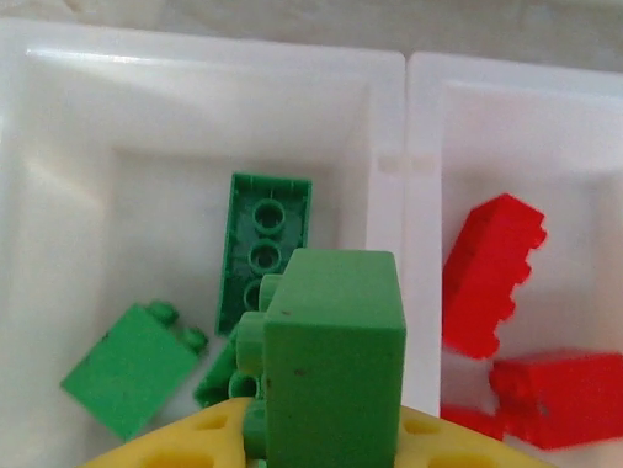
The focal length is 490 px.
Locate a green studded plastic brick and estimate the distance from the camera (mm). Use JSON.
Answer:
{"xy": [335, 361], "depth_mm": 62}

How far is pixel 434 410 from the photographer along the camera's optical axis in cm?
13.0

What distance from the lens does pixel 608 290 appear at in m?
0.210

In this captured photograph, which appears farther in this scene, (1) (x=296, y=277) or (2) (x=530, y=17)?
(2) (x=530, y=17)

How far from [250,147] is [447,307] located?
0.101 m

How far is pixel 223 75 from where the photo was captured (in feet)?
0.482

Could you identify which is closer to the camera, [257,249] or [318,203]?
[257,249]

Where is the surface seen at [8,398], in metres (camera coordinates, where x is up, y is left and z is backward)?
(-0.048, 0.088, -0.137)

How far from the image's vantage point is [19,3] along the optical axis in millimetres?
224

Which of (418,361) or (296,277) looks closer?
(296,277)

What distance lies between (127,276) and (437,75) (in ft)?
0.478

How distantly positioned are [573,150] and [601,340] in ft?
0.286

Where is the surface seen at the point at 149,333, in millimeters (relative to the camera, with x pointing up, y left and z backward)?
(-35, 57, -171)

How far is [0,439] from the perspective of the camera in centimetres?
13.5

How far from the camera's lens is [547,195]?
0.733 ft

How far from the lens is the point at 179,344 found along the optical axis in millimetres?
171

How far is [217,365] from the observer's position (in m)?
0.168
